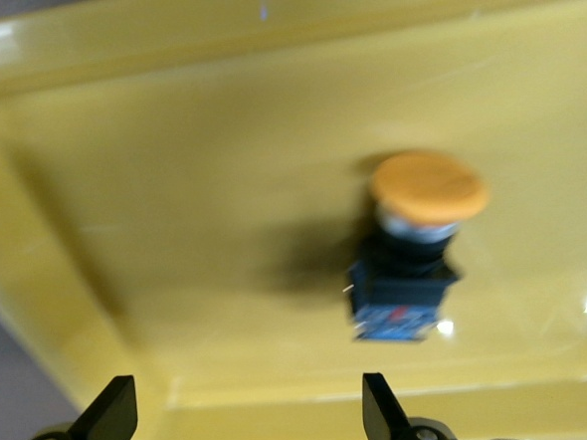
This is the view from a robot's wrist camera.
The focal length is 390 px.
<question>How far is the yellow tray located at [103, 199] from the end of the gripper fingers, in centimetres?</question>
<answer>The yellow tray located at [103, 199] is 10 centimetres away.</answer>
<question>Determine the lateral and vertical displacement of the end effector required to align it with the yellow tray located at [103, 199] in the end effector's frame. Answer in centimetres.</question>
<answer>The alignment correction needed for the yellow tray located at [103, 199] in the gripper's frame is 6 centimetres left and 8 centimetres up.</answer>
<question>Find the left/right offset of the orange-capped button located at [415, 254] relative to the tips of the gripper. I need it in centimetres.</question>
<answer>That's 6 centimetres right.</answer>
